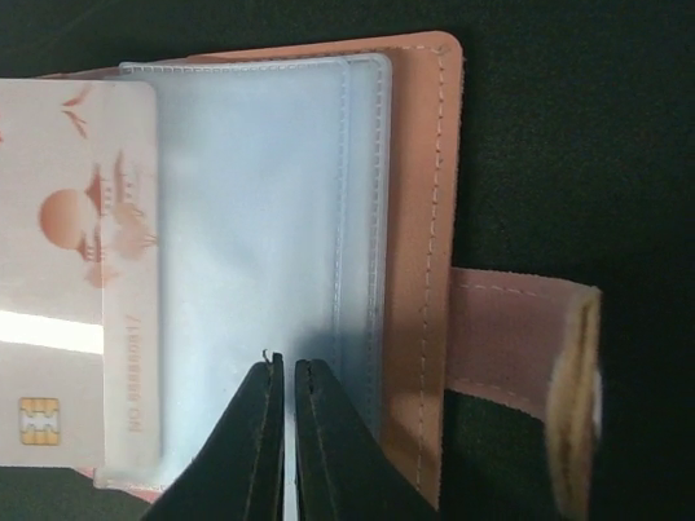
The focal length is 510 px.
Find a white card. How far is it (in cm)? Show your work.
Position in the image: (29, 175)
Edge pixels: (21, 81), (25, 465)
Size in pixels = sqrt((25 - 21)^2 + (465 - 81)^2) = 384 px
Real size ≈ 8.4 cm
Distance from the camera = focal length * real size / size in pixels = 510 * 8.4 / 384 = 11.2 cm
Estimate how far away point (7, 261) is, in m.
0.11
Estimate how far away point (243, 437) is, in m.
0.07
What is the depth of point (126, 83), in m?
0.10
